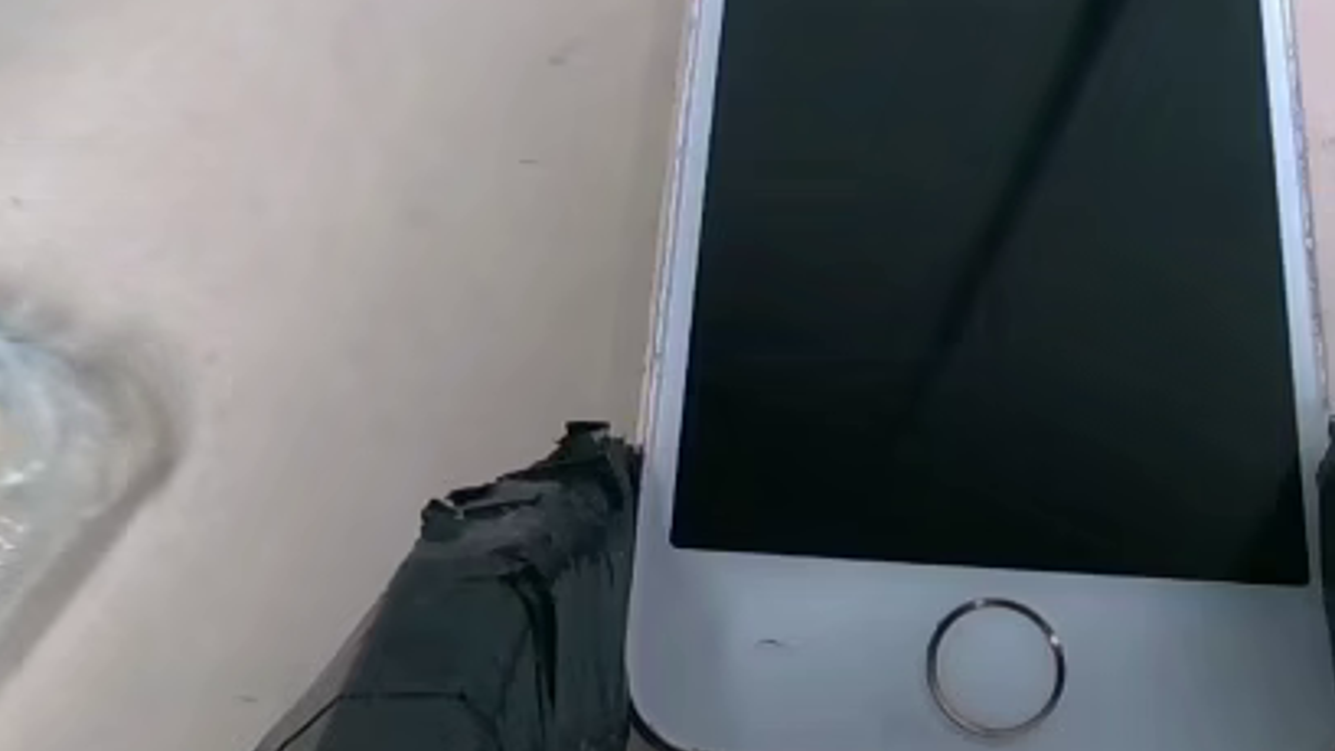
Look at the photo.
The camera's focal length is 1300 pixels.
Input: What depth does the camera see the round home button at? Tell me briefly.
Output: 0.095m or so.
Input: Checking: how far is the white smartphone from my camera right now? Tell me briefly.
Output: I'd say 0.106m.
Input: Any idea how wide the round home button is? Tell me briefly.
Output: 0.010m
